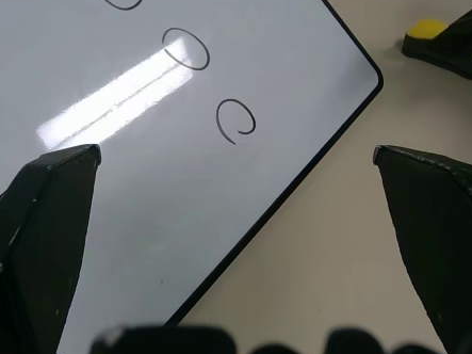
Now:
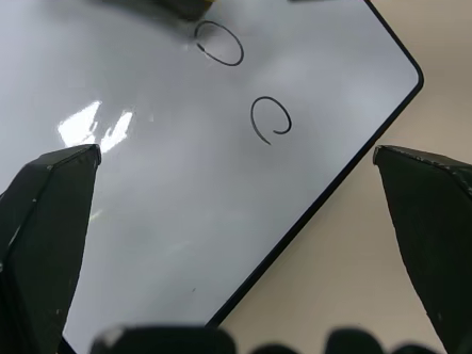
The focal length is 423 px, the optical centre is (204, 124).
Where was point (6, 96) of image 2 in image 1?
out of view
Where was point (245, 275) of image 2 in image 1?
[209, 268]
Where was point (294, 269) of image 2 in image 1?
[256, 262]
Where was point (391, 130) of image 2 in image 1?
[350, 130]
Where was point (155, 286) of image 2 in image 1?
[123, 280]
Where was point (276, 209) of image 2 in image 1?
[239, 206]
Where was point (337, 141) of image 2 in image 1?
[298, 141]
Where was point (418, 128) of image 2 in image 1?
[376, 128]
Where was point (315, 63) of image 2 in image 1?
[279, 67]
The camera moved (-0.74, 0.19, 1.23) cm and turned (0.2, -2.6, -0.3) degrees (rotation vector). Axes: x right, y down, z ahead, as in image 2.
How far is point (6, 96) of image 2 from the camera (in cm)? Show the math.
In image 1: out of view, so can't triangulate
Depth by eye ≈ 17.8 cm
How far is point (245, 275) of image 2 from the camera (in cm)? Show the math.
In image 1: (209, 268)
Lens distortion: small
Without the rotation = (209, 268) rotated by (-0.2, 2.6, 0.3) degrees = (227, 270)
Parallax in x = 227 - 245 = -18 px
Pixels from centre = 227 - 204 = 23 px
Depth = (focal length · move right - pixels from centre · move ahead) / parallax = (423 · (-0.74) - 23 · 1.23) / (-18) = (-313.02 - 28.29) / (-18) = -341.31 / (-18) = 19.0 cm
